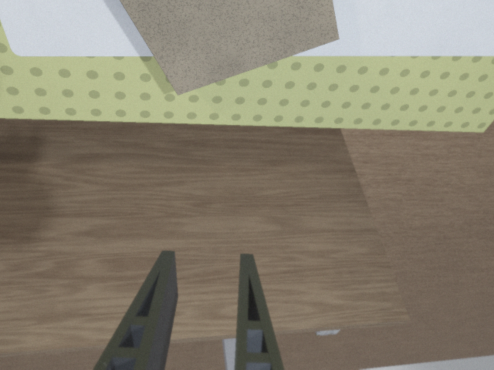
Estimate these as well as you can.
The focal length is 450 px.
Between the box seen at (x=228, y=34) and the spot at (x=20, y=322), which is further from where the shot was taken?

the spot at (x=20, y=322)

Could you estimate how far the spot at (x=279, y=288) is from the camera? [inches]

31.4 inches

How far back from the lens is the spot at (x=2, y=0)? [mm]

378 millimeters

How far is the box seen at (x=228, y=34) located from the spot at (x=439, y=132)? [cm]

156.8 centimeters

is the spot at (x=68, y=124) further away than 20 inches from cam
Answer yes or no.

yes

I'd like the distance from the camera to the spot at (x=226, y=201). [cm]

89.0 centimeters

